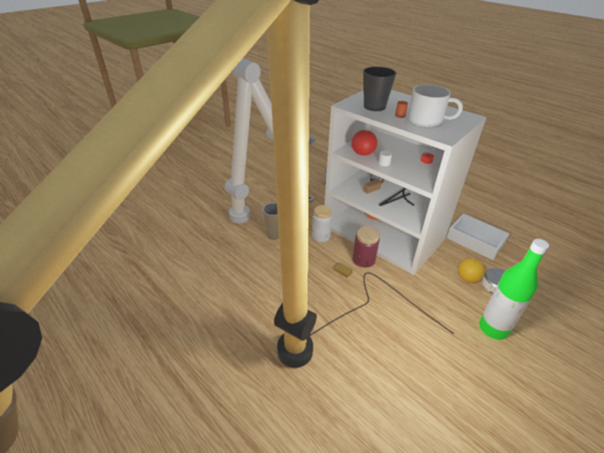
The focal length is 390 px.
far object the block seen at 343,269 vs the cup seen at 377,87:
the block
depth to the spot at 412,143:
1.188 meters
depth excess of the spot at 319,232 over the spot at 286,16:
0.800 meters
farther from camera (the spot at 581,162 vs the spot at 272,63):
the spot at 581,162
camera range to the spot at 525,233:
1.318 meters
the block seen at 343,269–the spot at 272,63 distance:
0.769 meters
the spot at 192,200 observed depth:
1.432 meters
